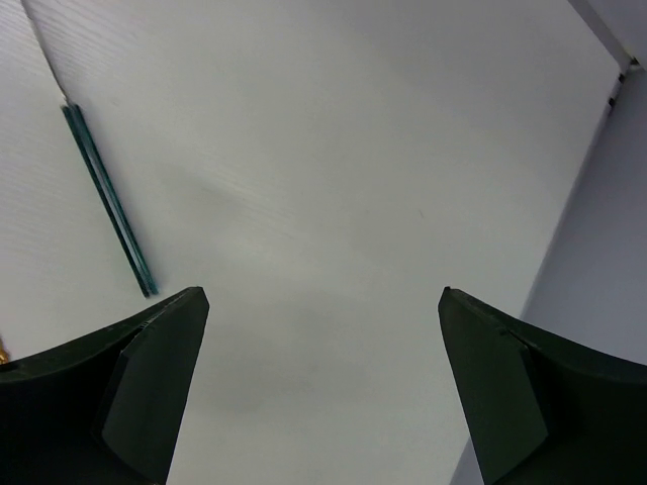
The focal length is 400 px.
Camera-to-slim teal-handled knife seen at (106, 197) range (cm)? 22
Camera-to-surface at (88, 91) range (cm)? 21
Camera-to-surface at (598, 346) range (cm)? 39
